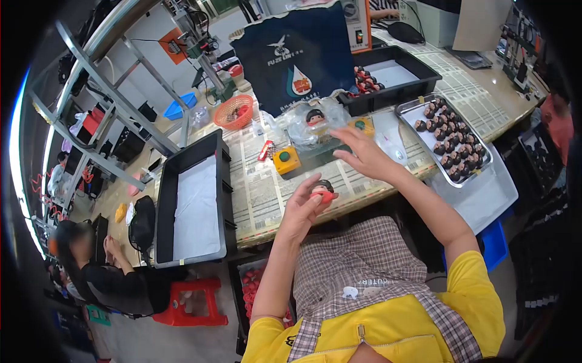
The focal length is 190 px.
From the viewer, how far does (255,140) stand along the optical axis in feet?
2.229

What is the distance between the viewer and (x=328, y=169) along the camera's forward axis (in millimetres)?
531

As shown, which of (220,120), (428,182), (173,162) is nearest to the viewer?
(428,182)

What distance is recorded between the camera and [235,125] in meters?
0.707

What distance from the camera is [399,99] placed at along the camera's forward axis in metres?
0.542

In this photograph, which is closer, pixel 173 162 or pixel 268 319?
pixel 268 319

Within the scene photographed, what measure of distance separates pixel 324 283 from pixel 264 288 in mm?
232

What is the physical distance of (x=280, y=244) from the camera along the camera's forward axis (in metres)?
0.360

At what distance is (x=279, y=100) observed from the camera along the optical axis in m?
0.322

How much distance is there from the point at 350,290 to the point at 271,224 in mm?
275

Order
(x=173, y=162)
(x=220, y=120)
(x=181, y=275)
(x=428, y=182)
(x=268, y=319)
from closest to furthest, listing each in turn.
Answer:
1. (x=268, y=319)
2. (x=428, y=182)
3. (x=173, y=162)
4. (x=220, y=120)
5. (x=181, y=275)

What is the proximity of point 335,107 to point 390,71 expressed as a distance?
449mm

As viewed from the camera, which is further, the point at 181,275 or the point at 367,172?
the point at 181,275

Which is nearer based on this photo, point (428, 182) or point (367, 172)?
point (367, 172)

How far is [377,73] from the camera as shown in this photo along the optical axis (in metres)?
0.675

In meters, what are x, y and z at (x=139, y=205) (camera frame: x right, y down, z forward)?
(-0.745, 0.116, 0.654)

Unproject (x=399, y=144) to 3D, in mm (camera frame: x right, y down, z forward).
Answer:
(309, -111, 493)

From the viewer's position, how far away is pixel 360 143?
33.0 cm

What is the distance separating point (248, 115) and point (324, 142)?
360 mm

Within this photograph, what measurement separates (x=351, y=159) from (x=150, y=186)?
38.78 inches

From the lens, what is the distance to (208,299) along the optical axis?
3.466ft

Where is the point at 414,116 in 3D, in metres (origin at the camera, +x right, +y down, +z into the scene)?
(0.412, -0.227, 0.531)

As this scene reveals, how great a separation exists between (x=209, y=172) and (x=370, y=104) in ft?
2.024
